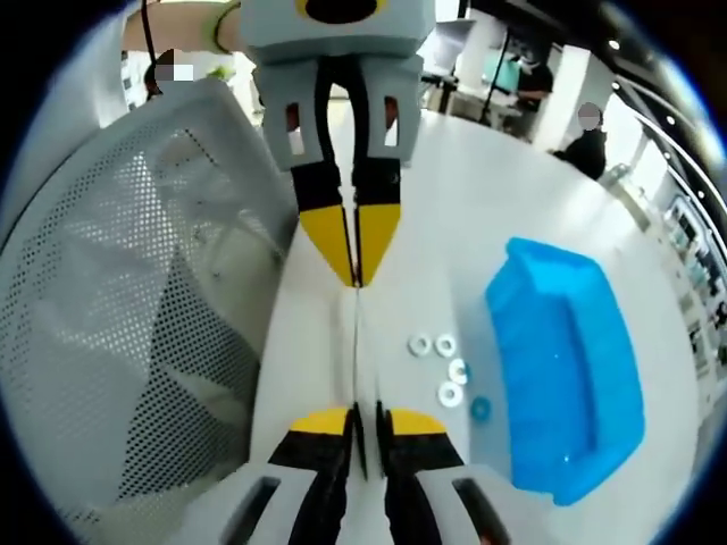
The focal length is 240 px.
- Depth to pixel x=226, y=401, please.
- 12.2 cm.
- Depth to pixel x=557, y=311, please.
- 17.2 cm.
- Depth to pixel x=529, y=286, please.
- 12.1 cm.
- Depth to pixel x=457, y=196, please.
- 25.5 cm.
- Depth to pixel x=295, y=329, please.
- 15.0 cm.
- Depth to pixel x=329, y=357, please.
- 14.2 cm.
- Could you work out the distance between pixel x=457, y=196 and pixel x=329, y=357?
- 23.0 cm.
